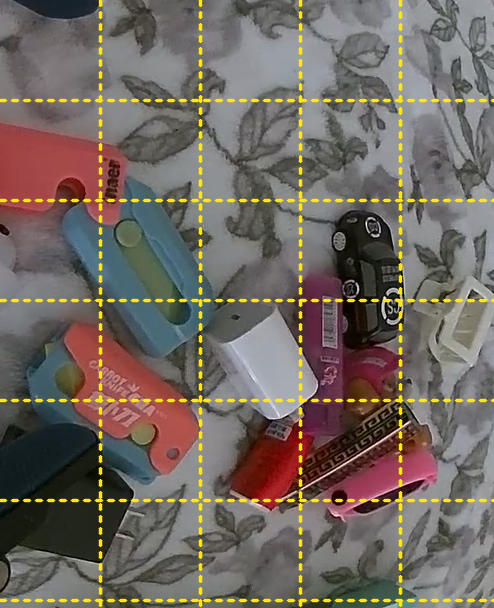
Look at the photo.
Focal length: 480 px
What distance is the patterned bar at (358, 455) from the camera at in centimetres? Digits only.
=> 21.7
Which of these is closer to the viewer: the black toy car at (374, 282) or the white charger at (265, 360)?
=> white charger
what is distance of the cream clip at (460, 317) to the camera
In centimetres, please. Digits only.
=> 29.6
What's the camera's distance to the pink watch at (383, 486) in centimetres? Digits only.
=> 21.9
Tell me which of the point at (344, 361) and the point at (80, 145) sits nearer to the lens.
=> point at (80, 145)
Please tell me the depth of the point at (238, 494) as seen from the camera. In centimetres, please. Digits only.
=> 21.2
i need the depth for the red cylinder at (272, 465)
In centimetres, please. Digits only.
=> 21.6
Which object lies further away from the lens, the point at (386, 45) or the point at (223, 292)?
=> point at (386, 45)
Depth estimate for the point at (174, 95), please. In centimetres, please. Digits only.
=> 20.5
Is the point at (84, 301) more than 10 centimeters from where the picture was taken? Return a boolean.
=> true
